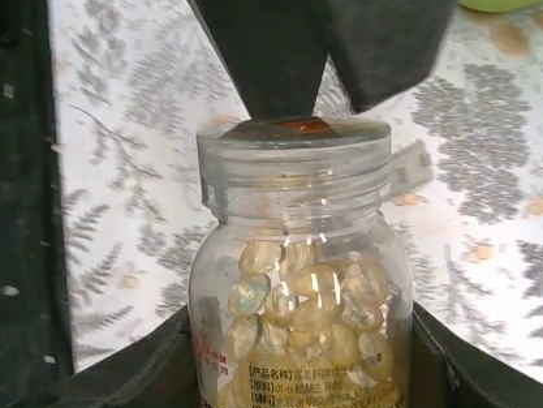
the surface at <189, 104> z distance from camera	15.0 inches.
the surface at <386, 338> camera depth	3.9 inches.
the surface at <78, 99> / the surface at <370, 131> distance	13.1 inches.
